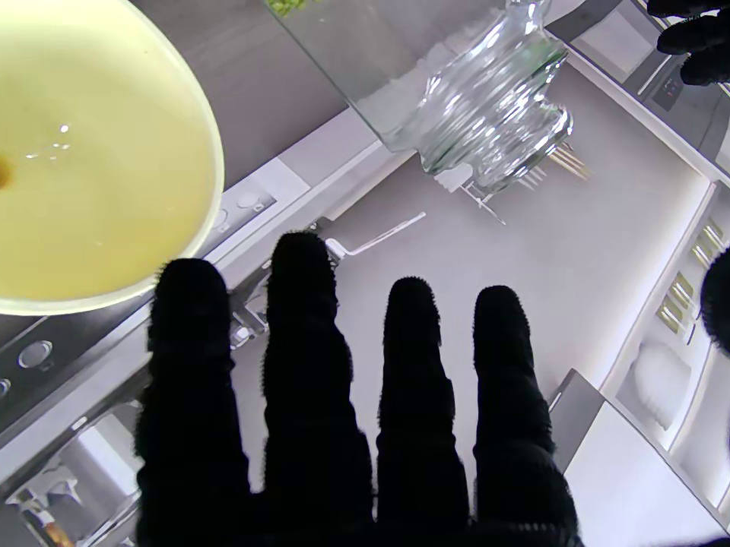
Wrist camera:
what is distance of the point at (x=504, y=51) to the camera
The camera sees the point at (x=504, y=51) at a depth of 18.3 cm.
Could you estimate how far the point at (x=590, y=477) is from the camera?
The point at (x=590, y=477) sits 44.3 cm from the camera.
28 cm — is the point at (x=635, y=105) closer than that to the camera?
No.
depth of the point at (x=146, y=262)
The camera sees the point at (x=146, y=262) at a depth of 17.6 cm.
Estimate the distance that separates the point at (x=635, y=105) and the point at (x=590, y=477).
The Euclidean distance from the point at (x=635, y=105) to the point at (x=590, y=477) measures 61.6 cm.
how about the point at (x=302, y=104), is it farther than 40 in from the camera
No.
